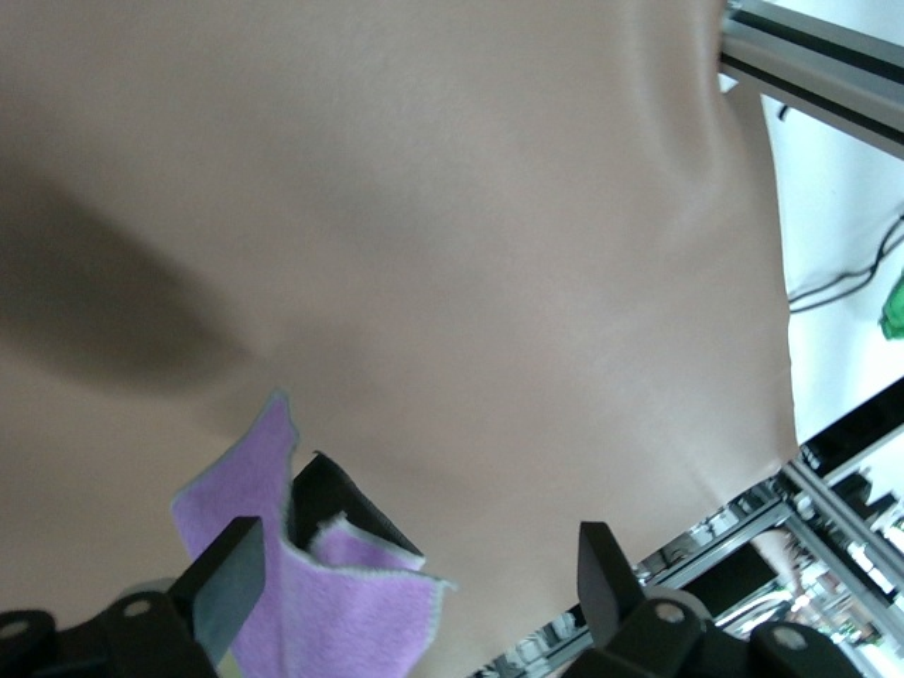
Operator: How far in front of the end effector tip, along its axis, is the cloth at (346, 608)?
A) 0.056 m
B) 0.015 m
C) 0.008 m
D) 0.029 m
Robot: A)
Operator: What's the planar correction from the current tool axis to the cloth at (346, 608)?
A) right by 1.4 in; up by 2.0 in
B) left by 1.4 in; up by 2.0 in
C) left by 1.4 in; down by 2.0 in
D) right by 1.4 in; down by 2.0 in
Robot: C)
